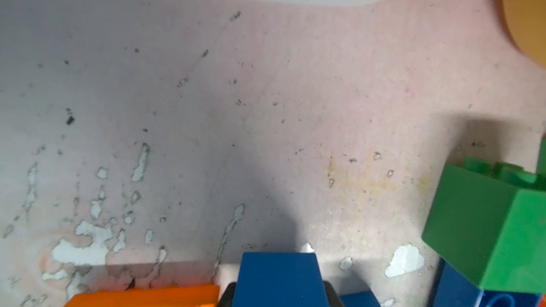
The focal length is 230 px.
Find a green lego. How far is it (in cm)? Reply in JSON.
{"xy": [506, 218], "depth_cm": 7.9}
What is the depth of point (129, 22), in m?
0.08
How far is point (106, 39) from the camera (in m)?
0.08
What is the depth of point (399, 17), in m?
0.09
